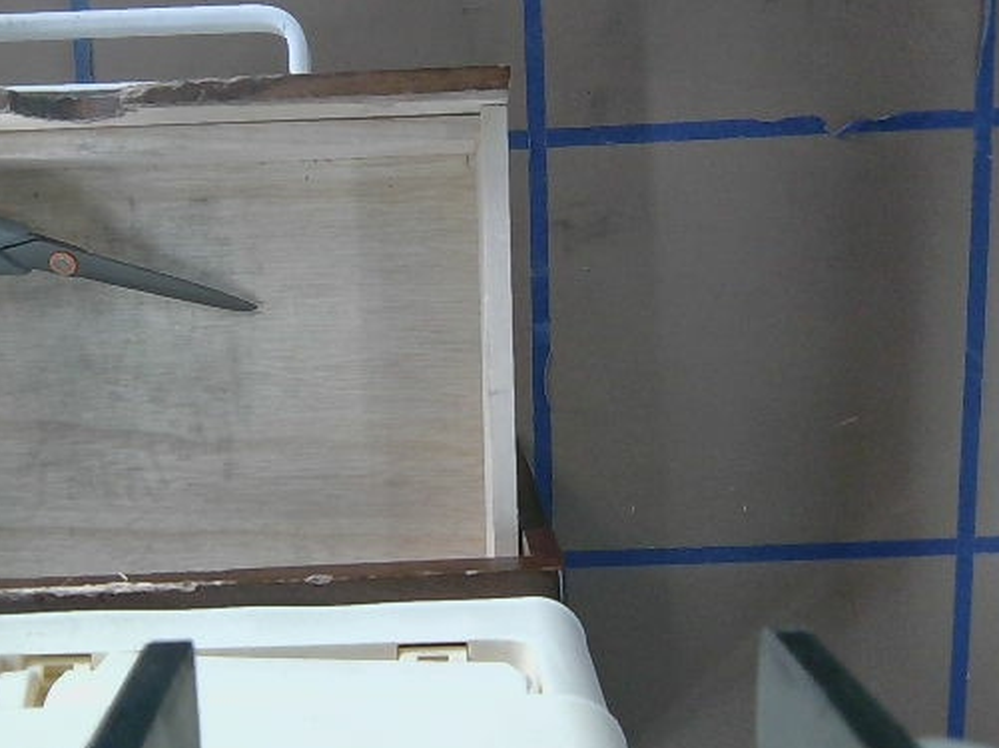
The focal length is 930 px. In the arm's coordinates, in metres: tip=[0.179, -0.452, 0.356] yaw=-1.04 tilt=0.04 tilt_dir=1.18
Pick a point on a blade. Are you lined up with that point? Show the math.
Blade: pixel (42, 254)
Spot straight below the gripper: (449, 413)
Gap right in the image ≈ -0.165 m
Gap up in the image ≈ 0.073 m
Image right, in the arm's axes = (cos(yaw), sin(yaw)) = (cos(-1.04), sin(-1.04)) = (0.506, -0.862)
Image up, in the arm's axes = (-sin(yaw), cos(yaw)) = (0.862, 0.506)
Move = gap right × image right + gap up × image up = -0.165 × (0.506, -0.862) + 0.073 × (0.862, 0.506) = (-0.021, 0.179) m
Goal = tip + move = (0.179, -0.452) + (-0.021, 0.179) = (0.158, -0.273) m
Length of the move = √((-0.021)² + 0.179²) = 0.180 m
Lined up (within 0.02 m)? 0.180 ≥ 0.02, so no
